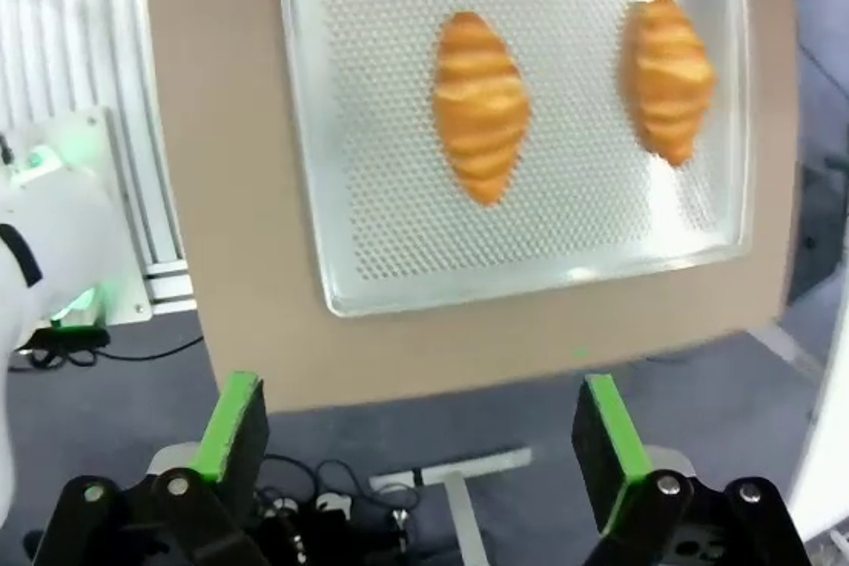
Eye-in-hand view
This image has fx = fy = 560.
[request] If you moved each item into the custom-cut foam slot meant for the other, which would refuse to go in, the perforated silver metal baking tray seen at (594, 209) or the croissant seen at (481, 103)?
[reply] the perforated silver metal baking tray
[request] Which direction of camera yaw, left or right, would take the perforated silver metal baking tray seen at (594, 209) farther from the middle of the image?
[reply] left
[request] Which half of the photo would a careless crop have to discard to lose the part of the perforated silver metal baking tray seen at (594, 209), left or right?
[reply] right
